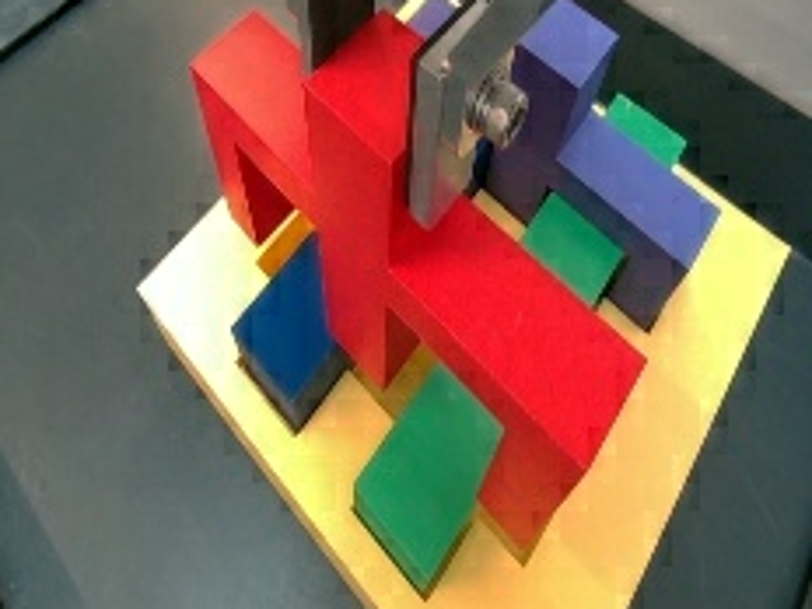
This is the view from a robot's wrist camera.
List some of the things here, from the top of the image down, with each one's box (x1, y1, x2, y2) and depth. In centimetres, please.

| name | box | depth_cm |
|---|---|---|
| blue block | [486, 0, 718, 329] | 21.8 |
| green block | [606, 94, 686, 168] | 26.5 |
| purple block | [556, 116, 718, 329] | 22.5 |
| green block | [522, 192, 623, 304] | 24.2 |
| blue block | [231, 234, 350, 430] | 22.4 |
| green block | [354, 368, 504, 592] | 20.1 |

